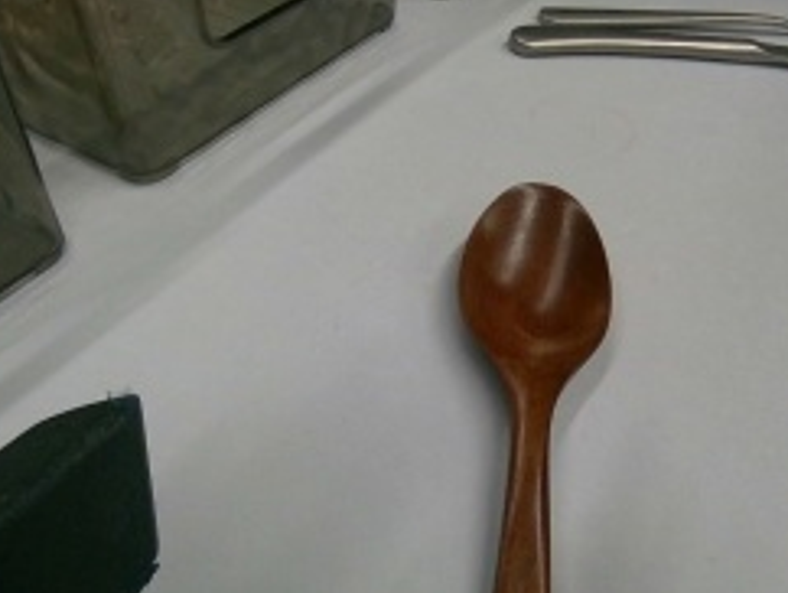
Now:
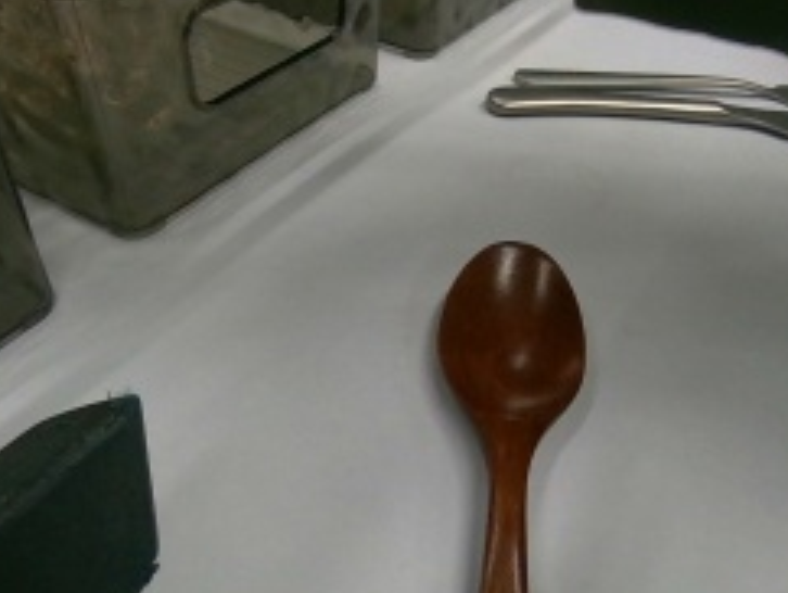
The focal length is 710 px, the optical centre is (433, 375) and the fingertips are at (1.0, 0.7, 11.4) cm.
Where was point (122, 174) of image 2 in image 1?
[132, 115]
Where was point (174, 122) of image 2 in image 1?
[184, 60]
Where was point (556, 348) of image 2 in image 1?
[581, 293]
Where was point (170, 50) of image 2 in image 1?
out of view
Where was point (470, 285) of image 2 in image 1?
[491, 229]
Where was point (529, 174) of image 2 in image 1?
[553, 116]
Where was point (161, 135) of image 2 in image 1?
[170, 74]
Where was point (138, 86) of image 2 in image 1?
[147, 22]
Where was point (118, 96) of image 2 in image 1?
[127, 32]
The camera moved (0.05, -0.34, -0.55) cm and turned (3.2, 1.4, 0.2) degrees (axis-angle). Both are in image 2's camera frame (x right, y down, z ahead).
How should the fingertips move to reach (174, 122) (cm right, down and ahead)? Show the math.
Match in image 1: (184, 60)
Lens distortion: small
Without the rotation = (184, 60) rotated by (-3.2, -1.4, -0.2) degrees = (169, 105)
Parallax in y = 105 - 122 = -17 px
Pixels from centre = 105 - 375 = -270 px
Depth = (focal length × move down - pixels from centre × move ahead) / parallax = (710 × (-0.34) - (-270) × (-0.55)) / (-17) = (-241.4 - 148.5) / (-17) = -389.9 / (-17) = 22.9 cm
Right of the camera = (x - centre x) × depth / focal length = (174 - 433) × 22.9 / 710 = -8.4 cm
Down from the camera = (y - centre y) × depth / focal length = (122 - 375) × 22.9 / 710 = -8.2 cm
From the fingertips = (right, down, depth) - fingertips = (-8.4, -8.2, 22.9) - (1.0, 0.7, 11.4) = (-9.4, -8.9, 11.5) cm
Between the fingers? no
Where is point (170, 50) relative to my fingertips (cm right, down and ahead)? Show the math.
Match in image 1: out of view, so can't triangulate
Depth ≈ 20.6 cm
Right of the camera = (x - centre x) × depth / focal length = (170 - 433) × 20.6 / 710 = -7.6 cm
Down from the camera = (y - centre y) × depth / focal length = (50 - 375) × 20.6 / 710 = -9.4 cm
From the fingertips = (right, down, depth) - fingertips = (-7.6, -9.4, 20.6) - (1.0, 0.7, 11.4) = (-8.6, -10.1, 9.2) cm
Between the fingers? no
